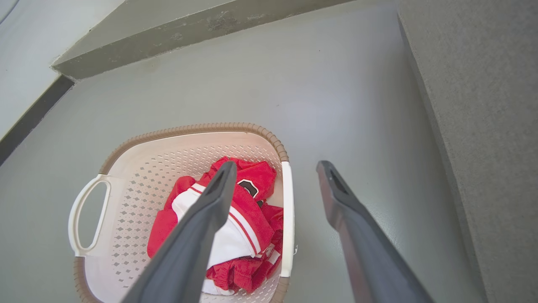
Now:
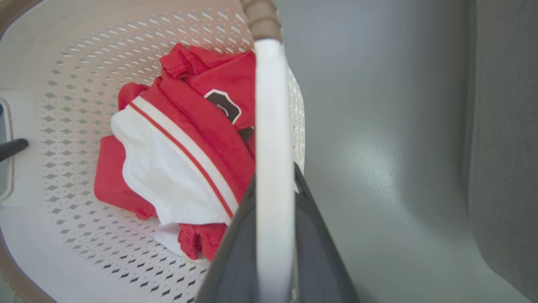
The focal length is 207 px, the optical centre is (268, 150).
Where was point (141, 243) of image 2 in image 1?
out of view
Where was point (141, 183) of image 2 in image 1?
out of view
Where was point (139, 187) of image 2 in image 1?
out of view
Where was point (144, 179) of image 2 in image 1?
out of view
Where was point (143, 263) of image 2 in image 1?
out of view
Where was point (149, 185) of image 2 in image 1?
out of view
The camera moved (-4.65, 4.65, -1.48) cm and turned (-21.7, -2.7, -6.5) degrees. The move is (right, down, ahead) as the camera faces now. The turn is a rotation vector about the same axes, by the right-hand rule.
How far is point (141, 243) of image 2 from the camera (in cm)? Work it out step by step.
Same point in image 1: out of view, so can't triangulate
Estimated depth ≈ 20.1 cm
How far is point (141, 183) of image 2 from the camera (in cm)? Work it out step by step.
Same point in image 1: out of view, so can't triangulate
Estimated depth ≈ 17.0 cm
